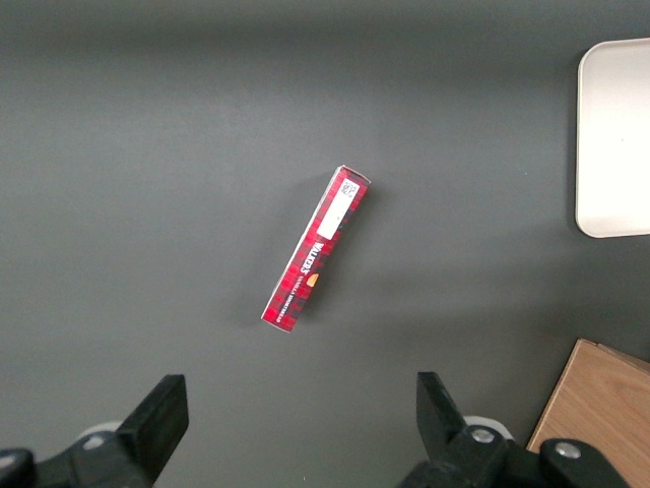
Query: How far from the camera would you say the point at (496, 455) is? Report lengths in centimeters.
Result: 9.1
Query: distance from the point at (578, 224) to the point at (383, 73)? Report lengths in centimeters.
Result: 35.0
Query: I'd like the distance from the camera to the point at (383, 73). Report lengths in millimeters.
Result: 533
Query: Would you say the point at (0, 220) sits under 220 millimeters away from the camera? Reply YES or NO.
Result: NO
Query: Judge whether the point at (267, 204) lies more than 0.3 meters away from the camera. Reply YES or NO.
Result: YES
